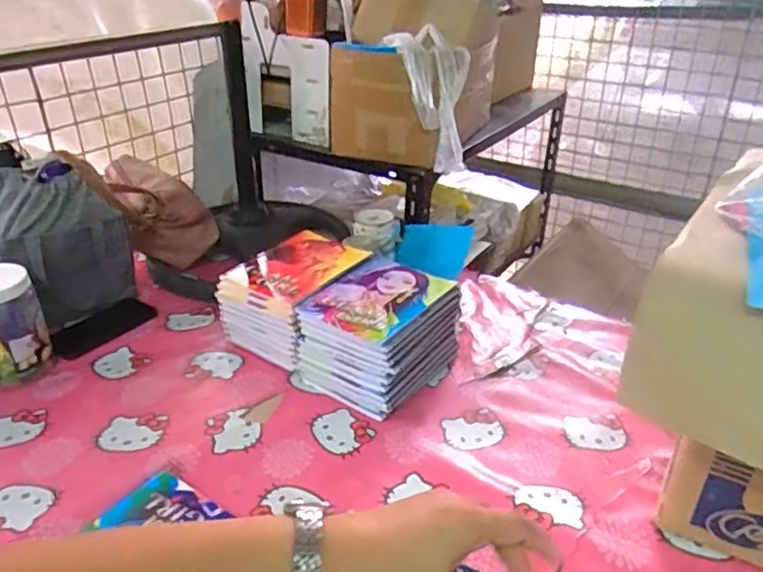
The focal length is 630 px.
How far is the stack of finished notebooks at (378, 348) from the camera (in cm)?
92.1
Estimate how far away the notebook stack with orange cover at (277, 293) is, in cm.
100.8
